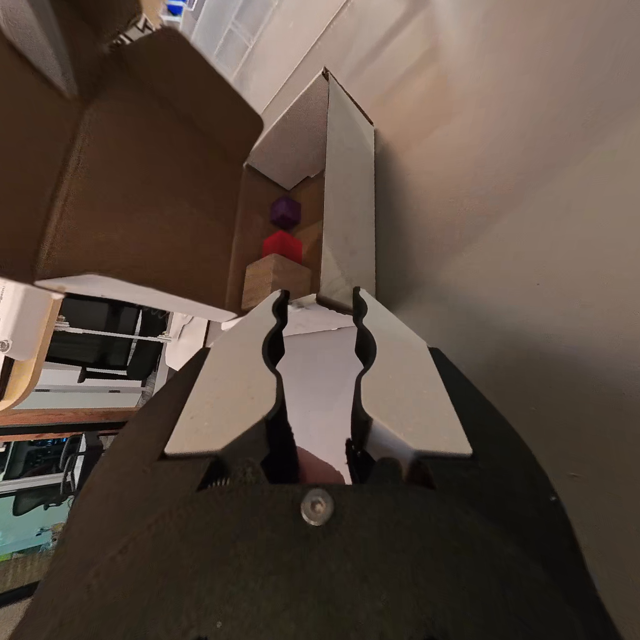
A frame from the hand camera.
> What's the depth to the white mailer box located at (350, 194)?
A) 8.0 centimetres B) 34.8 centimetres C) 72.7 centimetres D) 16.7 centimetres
D)
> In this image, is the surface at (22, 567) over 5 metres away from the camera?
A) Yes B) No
B)
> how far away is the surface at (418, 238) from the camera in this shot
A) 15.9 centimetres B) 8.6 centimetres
A)
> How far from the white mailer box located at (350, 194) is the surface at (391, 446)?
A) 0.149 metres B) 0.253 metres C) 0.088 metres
A)
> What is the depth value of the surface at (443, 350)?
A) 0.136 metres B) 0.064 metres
A)
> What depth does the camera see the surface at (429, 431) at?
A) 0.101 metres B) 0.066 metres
B)
